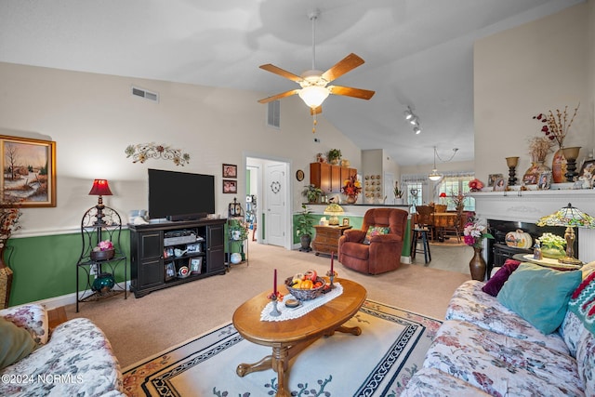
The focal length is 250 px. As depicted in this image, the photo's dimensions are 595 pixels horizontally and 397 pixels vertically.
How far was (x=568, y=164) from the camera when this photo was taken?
2.88 metres

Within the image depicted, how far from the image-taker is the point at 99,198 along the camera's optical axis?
9.99 ft

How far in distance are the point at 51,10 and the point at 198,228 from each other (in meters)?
2.82

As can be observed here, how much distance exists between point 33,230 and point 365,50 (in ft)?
15.2

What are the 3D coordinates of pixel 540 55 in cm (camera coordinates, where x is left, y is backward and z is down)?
(-308, -319, -182)

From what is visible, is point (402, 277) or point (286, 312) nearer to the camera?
point (286, 312)

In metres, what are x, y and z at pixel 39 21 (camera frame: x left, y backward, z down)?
(2.19, -2.13, -1.50)

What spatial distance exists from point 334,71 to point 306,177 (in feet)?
12.7

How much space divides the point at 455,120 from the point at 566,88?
8.42 feet

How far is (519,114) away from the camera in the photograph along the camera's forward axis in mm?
3367

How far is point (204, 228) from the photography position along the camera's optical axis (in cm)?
399

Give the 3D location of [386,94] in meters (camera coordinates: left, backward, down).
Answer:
(-1.76, -5.00, -2.07)

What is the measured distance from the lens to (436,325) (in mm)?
2365

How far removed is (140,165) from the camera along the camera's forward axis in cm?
354

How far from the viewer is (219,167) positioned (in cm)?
445

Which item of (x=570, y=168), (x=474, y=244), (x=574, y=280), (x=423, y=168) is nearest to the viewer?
(x=574, y=280)

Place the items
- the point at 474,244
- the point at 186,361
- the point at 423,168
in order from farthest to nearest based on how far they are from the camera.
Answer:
the point at 423,168, the point at 474,244, the point at 186,361

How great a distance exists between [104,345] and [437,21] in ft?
14.2

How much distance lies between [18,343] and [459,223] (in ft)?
26.6

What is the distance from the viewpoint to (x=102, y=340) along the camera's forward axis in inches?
56.2

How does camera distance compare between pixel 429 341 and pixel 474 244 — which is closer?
pixel 429 341

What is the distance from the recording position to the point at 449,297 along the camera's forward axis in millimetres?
3051

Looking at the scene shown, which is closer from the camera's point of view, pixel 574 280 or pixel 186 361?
pixel 574 280
